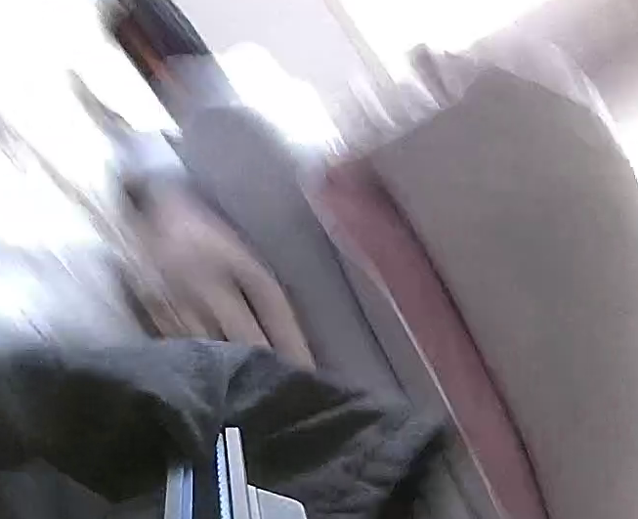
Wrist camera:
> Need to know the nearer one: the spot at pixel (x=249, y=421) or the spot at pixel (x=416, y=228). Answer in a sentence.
It's the spot at pixel (x=249, y=421).
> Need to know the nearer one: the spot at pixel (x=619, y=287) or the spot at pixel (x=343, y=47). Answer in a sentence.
It's the spot at pixel (x=619, y=287).
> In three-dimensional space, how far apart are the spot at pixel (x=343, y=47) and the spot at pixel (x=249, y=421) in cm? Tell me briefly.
Roughly 206.5 centimetres in a straight line.
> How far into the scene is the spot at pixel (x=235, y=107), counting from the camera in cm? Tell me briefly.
Around 58.5 centimetres.
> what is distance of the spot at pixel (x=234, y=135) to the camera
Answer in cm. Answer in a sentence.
It's about 57.9 centimetres away.
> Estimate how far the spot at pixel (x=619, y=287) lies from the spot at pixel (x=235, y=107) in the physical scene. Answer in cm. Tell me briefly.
About 41.0 centimetres.
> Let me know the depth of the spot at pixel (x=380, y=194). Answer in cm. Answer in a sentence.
The camera is 57.3 centimetres from the spot at pixel (x=380, y=194).
